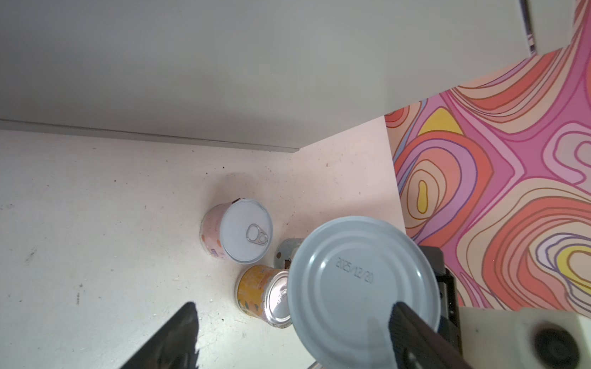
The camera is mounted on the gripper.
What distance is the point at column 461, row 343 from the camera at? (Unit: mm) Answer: ~167 millimetres
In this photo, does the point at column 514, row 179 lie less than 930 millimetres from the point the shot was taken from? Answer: Yes
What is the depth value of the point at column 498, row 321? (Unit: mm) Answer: ~158 millimetres
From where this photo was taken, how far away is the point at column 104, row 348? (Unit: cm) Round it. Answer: ~24 centimetres
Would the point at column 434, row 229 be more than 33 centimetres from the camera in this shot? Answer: Yes
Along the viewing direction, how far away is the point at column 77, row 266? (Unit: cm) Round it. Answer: ~23 centimetres
